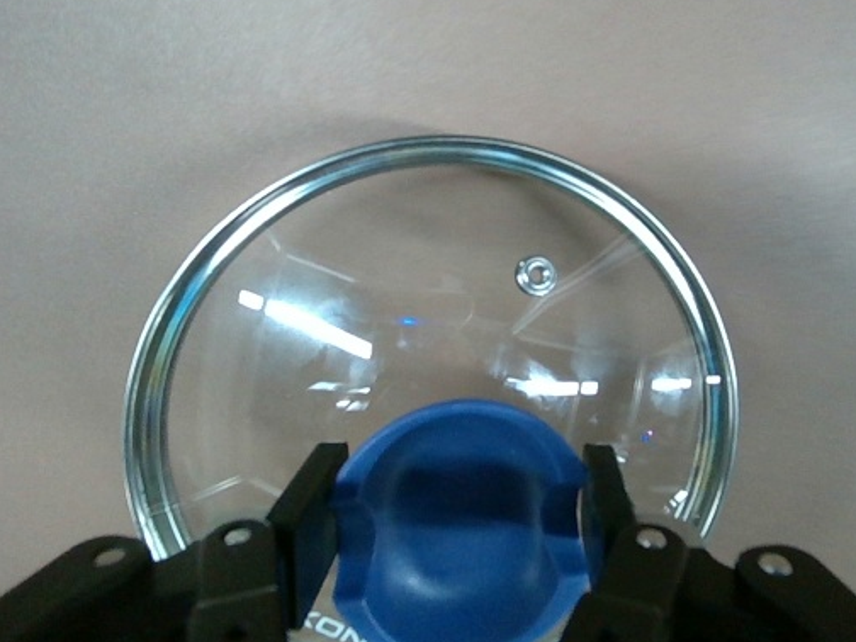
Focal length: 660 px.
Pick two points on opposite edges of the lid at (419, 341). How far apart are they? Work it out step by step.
Physical span ≈ 16.5 cm
Edges: (137, 354), (722, 328)
Apparent span = √((722 − 137)² + (354 − 328)²) = 586 px
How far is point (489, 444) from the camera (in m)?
0.144
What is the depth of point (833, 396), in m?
0.242
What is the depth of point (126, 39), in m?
0.210
